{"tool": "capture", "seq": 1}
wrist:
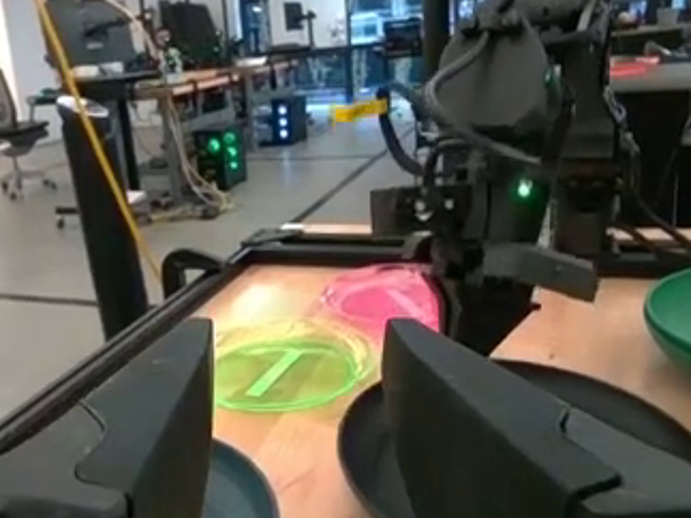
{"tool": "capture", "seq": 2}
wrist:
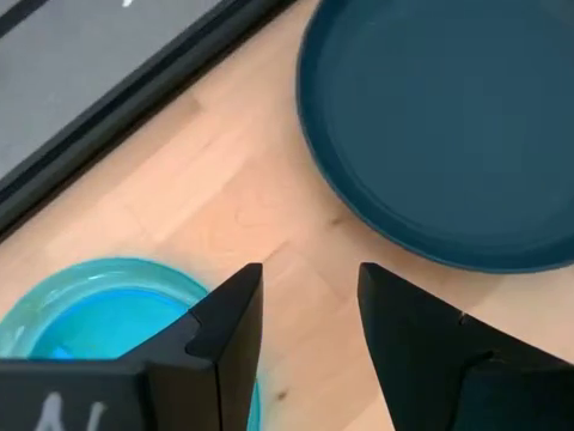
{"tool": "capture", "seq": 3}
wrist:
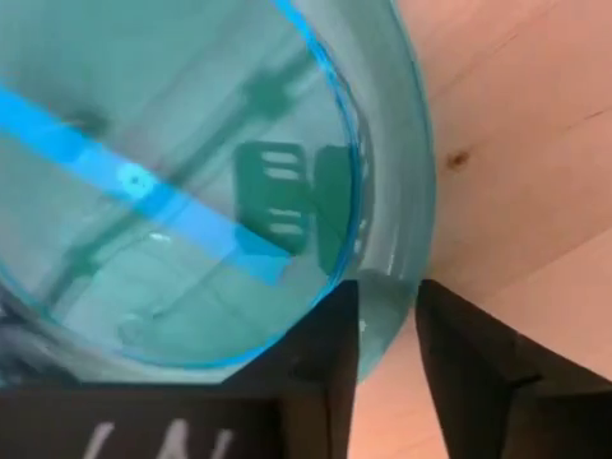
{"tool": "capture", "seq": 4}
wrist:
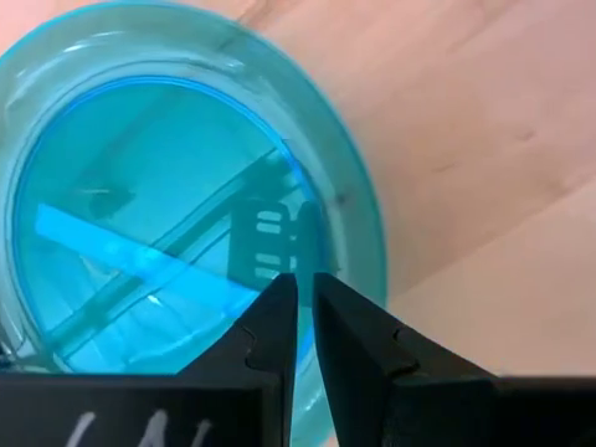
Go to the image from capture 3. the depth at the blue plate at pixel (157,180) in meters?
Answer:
0.120 m
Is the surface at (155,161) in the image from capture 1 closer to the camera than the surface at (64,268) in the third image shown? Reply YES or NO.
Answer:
NO
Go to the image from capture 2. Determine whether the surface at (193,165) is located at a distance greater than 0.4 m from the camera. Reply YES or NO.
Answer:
NO
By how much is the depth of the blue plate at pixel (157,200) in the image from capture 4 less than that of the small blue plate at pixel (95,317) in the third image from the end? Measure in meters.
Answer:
0.078 m
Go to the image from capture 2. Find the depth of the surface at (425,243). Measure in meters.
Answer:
0.197 m
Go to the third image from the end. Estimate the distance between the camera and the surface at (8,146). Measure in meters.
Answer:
1.180 m
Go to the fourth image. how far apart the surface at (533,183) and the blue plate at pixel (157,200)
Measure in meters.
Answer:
0.114 m
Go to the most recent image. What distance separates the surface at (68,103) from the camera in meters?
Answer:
0.134 m
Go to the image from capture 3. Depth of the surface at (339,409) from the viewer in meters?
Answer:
0.071 m
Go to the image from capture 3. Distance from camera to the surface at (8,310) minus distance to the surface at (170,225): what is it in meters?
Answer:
0.025 m
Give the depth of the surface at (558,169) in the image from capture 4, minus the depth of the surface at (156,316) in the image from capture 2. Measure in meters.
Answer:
-0.100 m
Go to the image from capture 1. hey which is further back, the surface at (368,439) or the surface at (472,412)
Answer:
the surface at (368,439)
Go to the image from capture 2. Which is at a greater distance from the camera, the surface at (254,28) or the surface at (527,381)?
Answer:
the surface at (254,28)
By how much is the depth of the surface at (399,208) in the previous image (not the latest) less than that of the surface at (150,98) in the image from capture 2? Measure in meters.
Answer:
0.127 m
